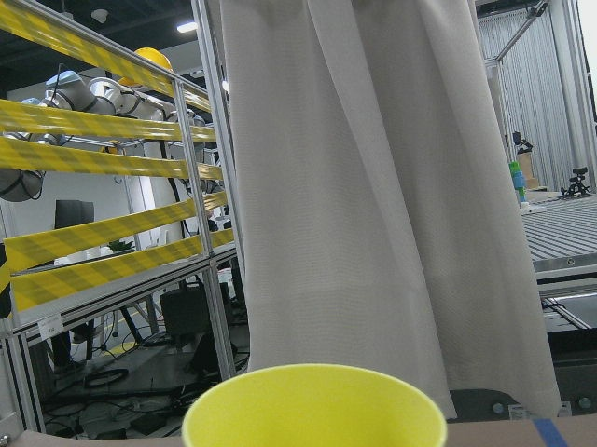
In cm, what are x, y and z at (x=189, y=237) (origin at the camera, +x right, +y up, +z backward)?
(-53.6, -5.8, -213.9)

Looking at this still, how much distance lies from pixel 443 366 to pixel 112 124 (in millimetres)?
1435

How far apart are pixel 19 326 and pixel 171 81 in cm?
140.7

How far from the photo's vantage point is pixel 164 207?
6.206 feet

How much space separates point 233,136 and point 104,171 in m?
0.890

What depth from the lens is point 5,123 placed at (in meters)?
1.175

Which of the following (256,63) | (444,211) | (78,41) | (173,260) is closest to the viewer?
(444,211)

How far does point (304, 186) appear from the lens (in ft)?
2.829

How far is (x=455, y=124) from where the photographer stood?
29.93 inches

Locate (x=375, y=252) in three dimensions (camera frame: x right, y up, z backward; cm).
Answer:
(14.6, -5.2, -81.9)

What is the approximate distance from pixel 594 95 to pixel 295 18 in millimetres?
1541

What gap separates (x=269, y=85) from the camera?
2.842 feet

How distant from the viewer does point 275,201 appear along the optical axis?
2.840ft

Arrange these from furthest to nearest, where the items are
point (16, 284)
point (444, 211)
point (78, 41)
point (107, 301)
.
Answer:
1. point (78, 41)
2. point (107, 301)
3. point (16, 284)
4. point (444, 211)

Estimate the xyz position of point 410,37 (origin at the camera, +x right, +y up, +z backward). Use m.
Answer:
(0.203, 0.340, -0.782)

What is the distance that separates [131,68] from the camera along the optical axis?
71.92 inches

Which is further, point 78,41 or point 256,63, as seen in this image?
point 78,41

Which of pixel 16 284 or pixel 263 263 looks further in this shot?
pixel 16 284

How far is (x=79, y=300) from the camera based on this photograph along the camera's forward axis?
1354 mm

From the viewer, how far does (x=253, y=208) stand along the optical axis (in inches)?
33.77

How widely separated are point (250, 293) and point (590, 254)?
0.636 metres

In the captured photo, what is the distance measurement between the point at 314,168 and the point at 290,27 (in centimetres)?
29.0

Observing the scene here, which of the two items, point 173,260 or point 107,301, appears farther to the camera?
point 173,260
